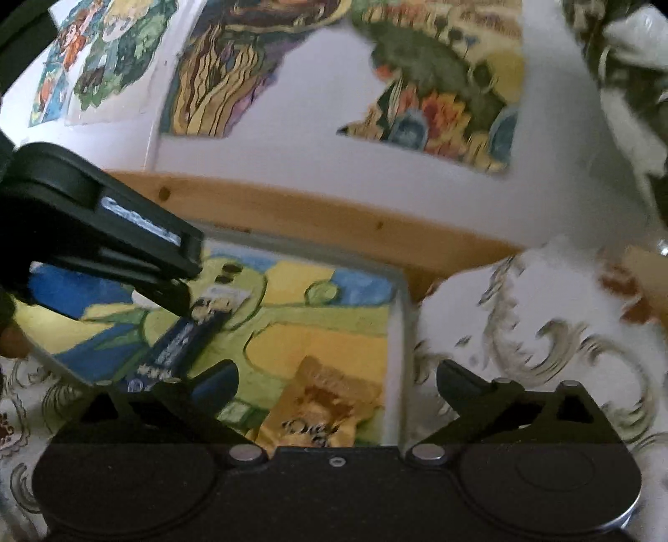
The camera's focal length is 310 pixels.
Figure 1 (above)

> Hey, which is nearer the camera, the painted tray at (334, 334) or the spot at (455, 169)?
For the painted tray at (334, 334) versus the spot at (455, 169), closer to the camera is the painted tray at (334, 334).
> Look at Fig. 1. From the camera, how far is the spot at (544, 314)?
The z-distance from the camera to the spot at (544, 314) is 19.2 cm.
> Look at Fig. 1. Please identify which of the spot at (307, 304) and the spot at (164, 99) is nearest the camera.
Out of the spot at (307, 304) and the spot at (164, 99), closest to the camera is the spot at (307, 304).
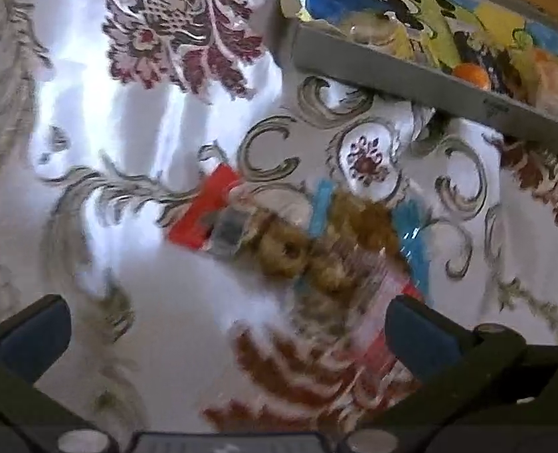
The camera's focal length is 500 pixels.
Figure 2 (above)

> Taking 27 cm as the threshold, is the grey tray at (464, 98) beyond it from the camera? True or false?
True.
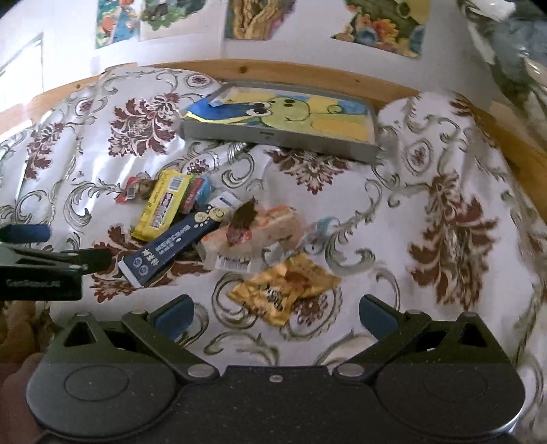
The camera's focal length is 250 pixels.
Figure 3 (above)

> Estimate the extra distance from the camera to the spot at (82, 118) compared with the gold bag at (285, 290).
Subtracting the depth of the gold bag at (285, 290) from that of the spot at (82, 118) gives 13.8 cm.
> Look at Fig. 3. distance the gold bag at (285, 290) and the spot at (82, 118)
The Euclidean distance from the gold bag at (285, 290) to the spot at (82, 118) measures 53.3 cm.
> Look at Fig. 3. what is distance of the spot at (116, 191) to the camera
The range from the camera to the spot at (116, 191) is 35.3 cm.
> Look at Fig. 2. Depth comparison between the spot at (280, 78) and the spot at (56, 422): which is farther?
For the spot at (280, 78) versus the spot at (56, 422), the deeper object is the spot at (280, 78).
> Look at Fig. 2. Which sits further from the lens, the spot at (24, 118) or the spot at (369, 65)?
Of the spot at (369, 65) and the spot at (24, 118), the one farther from the camera is the spot at (369, 65).
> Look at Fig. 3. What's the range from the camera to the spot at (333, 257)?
The range from the camera to the spot at (333, 257) is 29.5 cm.
